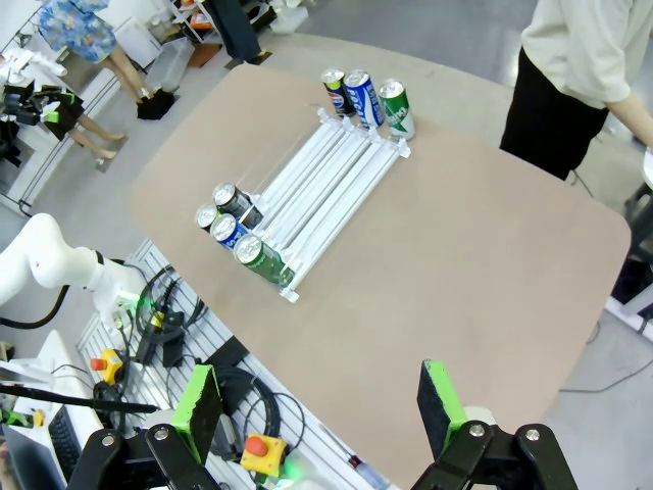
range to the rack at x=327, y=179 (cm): 76.1
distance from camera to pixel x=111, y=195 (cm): 264.6
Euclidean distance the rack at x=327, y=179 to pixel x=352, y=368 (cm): 38.3
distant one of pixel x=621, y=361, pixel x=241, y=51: pixel x=241, y=51
